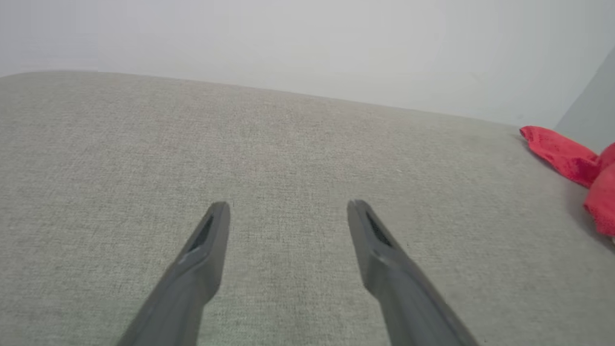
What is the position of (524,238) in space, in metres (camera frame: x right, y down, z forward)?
(0.165, 0.050, 0.235)

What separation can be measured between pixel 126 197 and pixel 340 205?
149 millimetres

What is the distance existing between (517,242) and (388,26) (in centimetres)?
40.9

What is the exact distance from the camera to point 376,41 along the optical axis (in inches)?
20.50

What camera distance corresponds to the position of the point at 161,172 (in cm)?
21.8

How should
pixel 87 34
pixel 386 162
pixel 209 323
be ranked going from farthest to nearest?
1. pixel 87 34
2. pixel 386 162
3. pixel 209 323

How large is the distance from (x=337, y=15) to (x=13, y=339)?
1.717 ft

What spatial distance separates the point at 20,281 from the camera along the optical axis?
14.3 cm

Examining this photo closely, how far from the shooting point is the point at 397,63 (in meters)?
0.551

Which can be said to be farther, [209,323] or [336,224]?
[336,224]

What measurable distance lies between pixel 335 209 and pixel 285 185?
42 mm

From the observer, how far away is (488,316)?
0.179 metres

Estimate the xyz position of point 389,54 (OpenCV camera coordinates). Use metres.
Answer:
(0.146, -0.213, 0.537)

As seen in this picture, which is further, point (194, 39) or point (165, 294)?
point (194, 39)

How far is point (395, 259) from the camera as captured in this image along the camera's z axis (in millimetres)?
80

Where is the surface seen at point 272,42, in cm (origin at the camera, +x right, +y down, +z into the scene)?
(-6.0, -22.0, 49.5)

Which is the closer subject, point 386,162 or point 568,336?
point 568,336

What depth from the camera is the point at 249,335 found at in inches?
5.77

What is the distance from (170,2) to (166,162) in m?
0.340

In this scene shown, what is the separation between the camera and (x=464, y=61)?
0.569 metres

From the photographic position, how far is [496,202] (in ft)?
0.861

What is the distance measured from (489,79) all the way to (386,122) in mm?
380

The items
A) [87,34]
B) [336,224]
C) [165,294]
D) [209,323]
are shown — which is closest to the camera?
[165,294]
